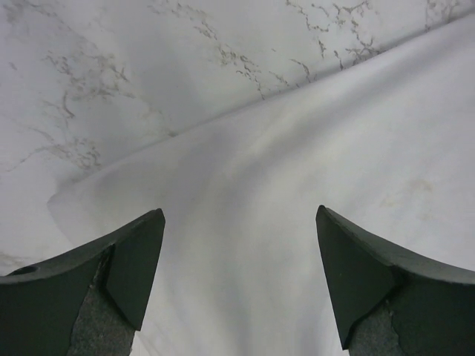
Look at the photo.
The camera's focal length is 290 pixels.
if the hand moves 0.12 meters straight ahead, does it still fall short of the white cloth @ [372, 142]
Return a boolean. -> False
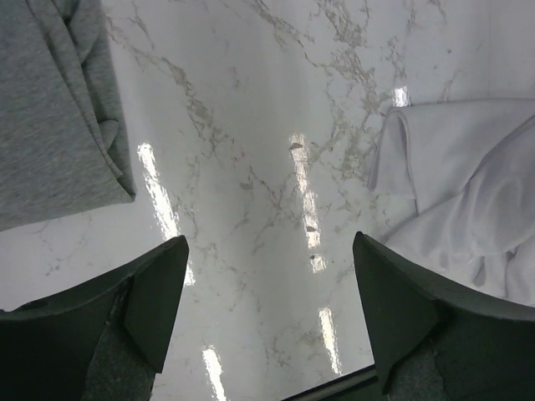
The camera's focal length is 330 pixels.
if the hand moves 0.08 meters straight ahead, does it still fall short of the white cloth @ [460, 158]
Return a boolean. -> True
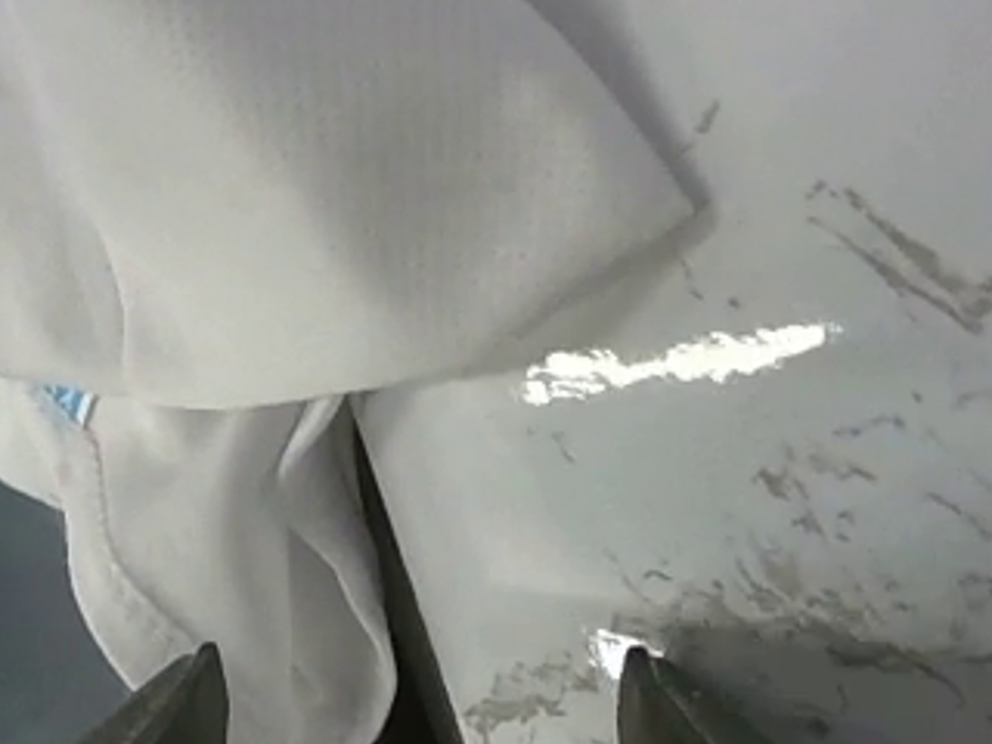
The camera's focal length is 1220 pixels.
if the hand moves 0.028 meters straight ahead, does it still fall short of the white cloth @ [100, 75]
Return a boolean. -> True
